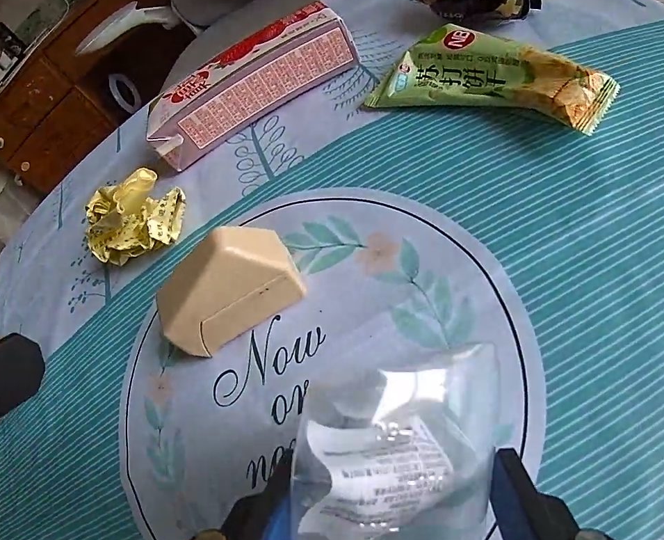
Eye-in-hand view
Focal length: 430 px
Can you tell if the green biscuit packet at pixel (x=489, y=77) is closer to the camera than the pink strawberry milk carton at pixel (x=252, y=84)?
yes
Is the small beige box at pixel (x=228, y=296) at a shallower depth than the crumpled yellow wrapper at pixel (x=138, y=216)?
yes
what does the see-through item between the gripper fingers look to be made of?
clear plastic
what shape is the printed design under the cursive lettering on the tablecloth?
It's a circle with a dark outline.
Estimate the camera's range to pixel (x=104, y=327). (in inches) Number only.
9.3
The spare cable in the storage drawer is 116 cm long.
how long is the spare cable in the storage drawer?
The spare cable is 116 cm long.
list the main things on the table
pink carton, green snack packet, crumpled yellow wrapper, beige box, clear plastic packaging
